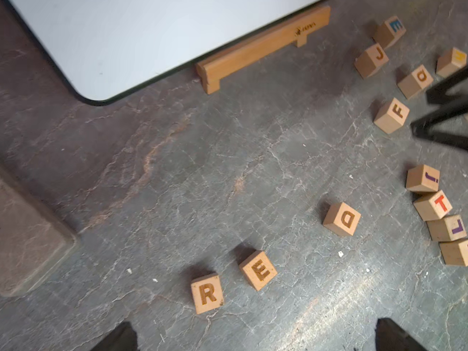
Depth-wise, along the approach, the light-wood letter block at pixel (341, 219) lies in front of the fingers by 19 cm.
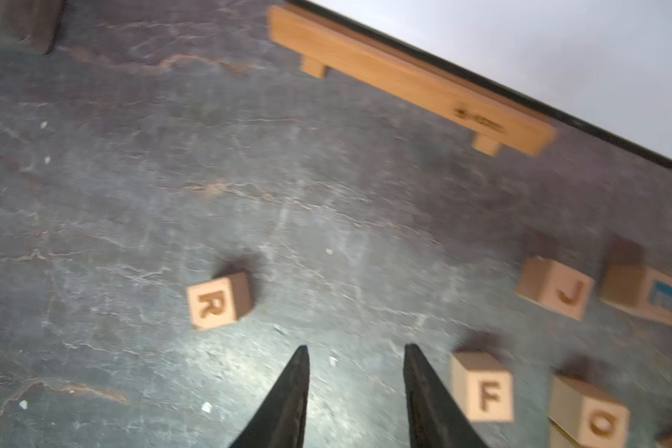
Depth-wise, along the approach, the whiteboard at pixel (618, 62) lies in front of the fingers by 9 cm.
